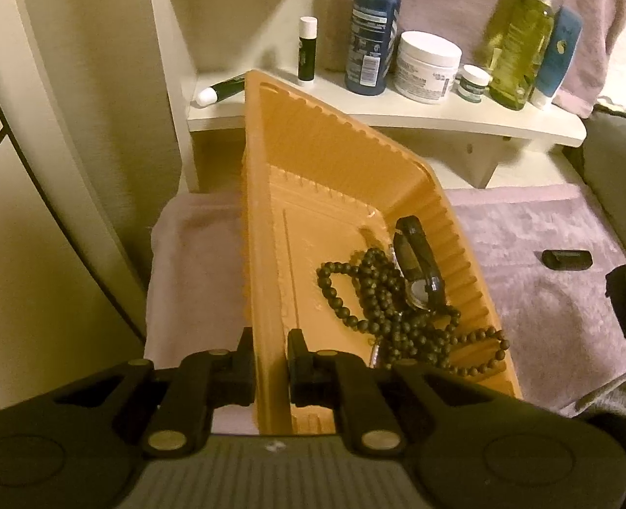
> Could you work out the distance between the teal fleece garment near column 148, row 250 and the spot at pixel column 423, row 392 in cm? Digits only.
No teal fleece garment in this image
> Looking at this photo, what's the depth of the white jar near column 428, row 67 in cm? Digits only.
30.4
> Point to the small black bar.
column 566, row 259
> What's the camera's distance to the spot at pixel column 62, row 189 in cm? Digits only.
38.1
> How far is the spot at pixel column 340, row 197 away from the cream shelf near column 431, row 109 in cm? Digits only.
13.3
> Straight-line distance, the spot at pixel column 81, row 101 to the spot at pixel column 95, row 48 in cm? Digits only.
7.3
